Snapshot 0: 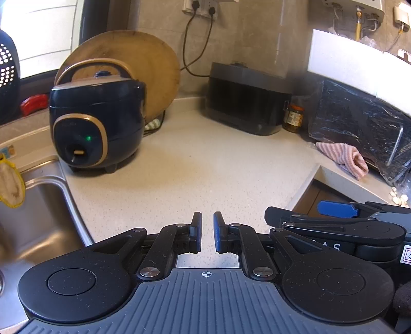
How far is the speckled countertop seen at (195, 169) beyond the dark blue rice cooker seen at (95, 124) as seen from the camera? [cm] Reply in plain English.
Just about 14.6 cm.
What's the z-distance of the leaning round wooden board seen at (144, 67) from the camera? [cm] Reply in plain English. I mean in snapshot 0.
50.7 cm from the camera.
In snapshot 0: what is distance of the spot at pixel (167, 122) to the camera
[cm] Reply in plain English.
Its depth is about 67.2 cm.
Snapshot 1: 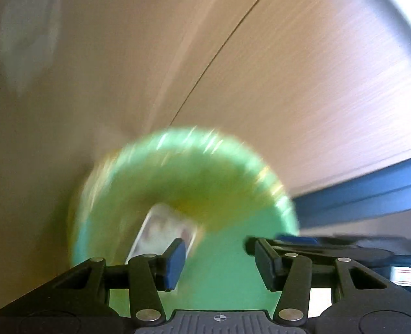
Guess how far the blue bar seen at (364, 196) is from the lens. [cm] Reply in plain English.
44.2 cm, roughly.
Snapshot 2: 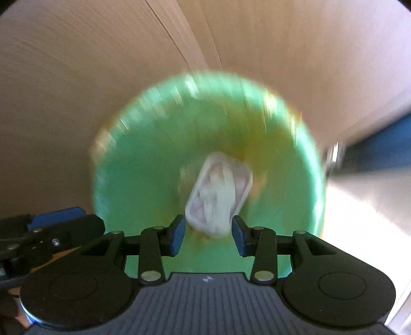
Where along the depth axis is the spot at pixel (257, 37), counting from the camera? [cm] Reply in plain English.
The camera is 23.7 cm from the spot at pixel (257, 37).
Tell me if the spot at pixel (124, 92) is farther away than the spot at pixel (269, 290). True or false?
true
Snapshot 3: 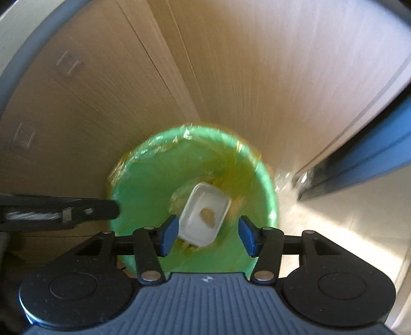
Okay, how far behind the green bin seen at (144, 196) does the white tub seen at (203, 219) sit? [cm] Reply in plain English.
That's about 8.4 cm.
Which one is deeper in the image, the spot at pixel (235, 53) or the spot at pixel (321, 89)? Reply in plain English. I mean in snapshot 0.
Probably the spot at pixel (235, 53).
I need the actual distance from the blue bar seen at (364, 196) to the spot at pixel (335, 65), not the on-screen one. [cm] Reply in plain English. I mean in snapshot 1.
~31.1 cm
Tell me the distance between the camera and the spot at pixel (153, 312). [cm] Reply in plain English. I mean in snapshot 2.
I'd estimate 3.9 cm.
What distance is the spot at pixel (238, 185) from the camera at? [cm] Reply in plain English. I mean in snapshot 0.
It's 39.2 cm away.
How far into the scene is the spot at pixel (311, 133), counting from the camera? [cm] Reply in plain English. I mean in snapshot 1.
About 39.8 cm from the camera.
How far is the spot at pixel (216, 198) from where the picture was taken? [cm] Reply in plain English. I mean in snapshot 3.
I'd say 51.4 cm.
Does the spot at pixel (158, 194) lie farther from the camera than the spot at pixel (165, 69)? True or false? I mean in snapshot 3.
true
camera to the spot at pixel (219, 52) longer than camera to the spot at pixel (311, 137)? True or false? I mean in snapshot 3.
false
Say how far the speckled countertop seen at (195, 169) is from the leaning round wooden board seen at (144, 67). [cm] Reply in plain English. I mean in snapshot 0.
Close to 36.6 cm.
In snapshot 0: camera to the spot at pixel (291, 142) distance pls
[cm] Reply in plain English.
The camera is 66.4 cm from the spot at pixel (291, 142).
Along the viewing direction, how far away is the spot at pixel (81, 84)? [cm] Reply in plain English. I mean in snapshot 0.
27.2 cm, roughly.
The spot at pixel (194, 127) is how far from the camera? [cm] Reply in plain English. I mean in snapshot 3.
It's roughly 35.3 cm from the lens.
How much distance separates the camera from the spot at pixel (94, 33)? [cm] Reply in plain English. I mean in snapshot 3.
17.8 cm.
